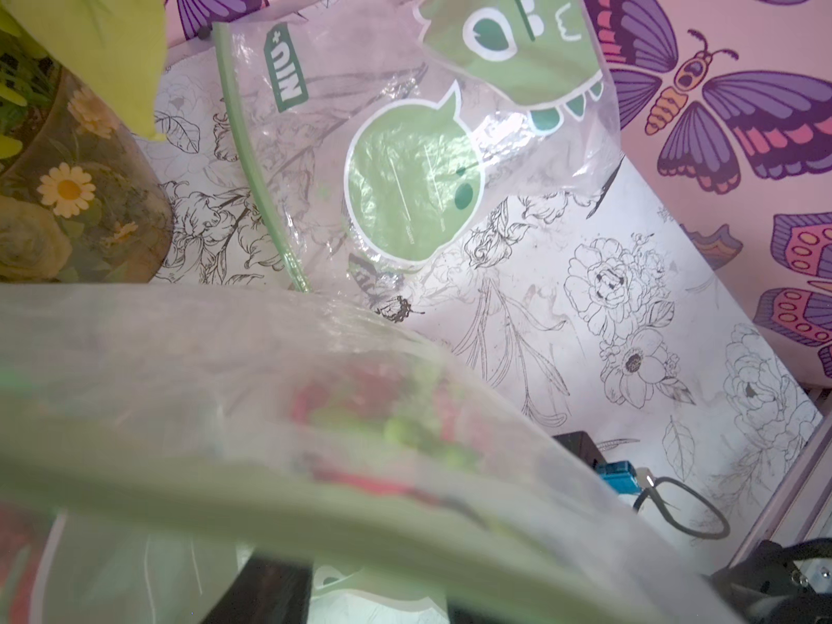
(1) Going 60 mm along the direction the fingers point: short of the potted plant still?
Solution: Yep.
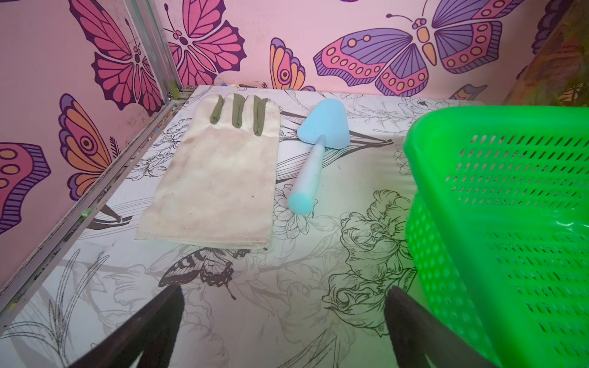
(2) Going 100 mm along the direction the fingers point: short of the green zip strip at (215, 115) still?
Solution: Yep.
